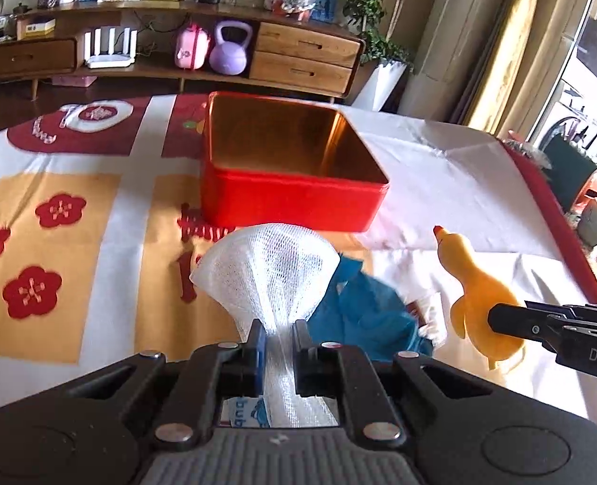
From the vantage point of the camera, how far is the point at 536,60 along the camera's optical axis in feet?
4.43

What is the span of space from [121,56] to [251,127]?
1463 mm

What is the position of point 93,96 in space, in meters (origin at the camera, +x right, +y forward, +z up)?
(-1.008, 1.435, 0.727)

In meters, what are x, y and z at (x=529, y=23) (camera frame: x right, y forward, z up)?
(1.192, 1.247, 1.098)

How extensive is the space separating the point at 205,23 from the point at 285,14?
15.27 inches

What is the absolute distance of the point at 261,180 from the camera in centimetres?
30.3

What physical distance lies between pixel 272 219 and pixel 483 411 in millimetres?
289

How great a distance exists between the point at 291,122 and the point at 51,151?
319 millimetres

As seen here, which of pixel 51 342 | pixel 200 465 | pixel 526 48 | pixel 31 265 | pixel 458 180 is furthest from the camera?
pixel 526 48

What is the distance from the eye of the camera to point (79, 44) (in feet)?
3.96

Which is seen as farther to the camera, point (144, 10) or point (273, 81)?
point (273, 81)

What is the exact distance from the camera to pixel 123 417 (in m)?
0.06

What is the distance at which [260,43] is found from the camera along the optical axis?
143.7 cm

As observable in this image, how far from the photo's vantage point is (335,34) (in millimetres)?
1486

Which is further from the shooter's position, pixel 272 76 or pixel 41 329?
pixel 272 76

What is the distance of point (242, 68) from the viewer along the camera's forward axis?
4.999 feet

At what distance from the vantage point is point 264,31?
1.40m

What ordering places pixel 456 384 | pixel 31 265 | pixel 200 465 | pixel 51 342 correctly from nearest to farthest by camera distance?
pixel 200 465, pixel 456 384, pixel 51 342, pixel 31 265

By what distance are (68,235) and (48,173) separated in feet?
0.36

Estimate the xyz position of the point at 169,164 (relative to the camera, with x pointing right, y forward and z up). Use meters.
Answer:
(-0.147, 0.381, 0.090)

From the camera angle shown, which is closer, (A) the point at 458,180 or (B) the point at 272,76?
(A) the point at 458,180

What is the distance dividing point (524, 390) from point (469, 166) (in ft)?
1.45

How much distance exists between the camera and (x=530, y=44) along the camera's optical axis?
1.33 meters
